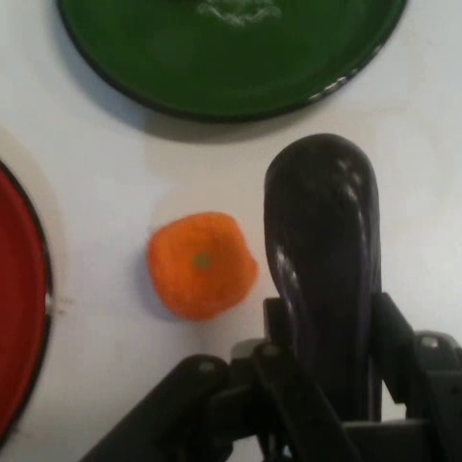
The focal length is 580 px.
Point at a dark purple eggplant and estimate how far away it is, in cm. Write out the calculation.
Location: (321, 192)
Edge pixels: (274, 279), (380, 276)
Apparent span = √((380 − 274)² + (279 − 276)²) = 106 px
True span ≈ 3.2 cm
Distance = focal length × true span ÷ apparent span = 580 × 3.2 ÷ 106 = 17.5 cm
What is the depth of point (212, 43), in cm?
37.4
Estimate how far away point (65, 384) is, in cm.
33.8
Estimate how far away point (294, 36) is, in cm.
37.3
